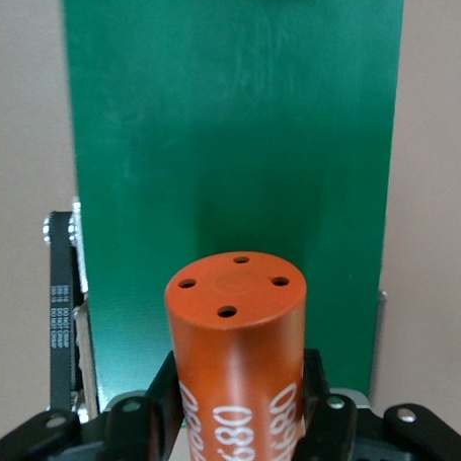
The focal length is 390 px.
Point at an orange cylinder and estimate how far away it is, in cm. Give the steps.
Location: (236, 304)
Endpoints: (175, 356), (303, 356)
Size in pixels = 303 - 175 = 128 px
Physical size ≈ 3.9 cm
Depth = focal length · physical size / size in pixels = 390 · 3.9 / 128 = 11.9 cm
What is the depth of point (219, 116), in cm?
17.6
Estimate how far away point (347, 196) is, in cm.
19.6
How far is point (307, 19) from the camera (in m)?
0.171
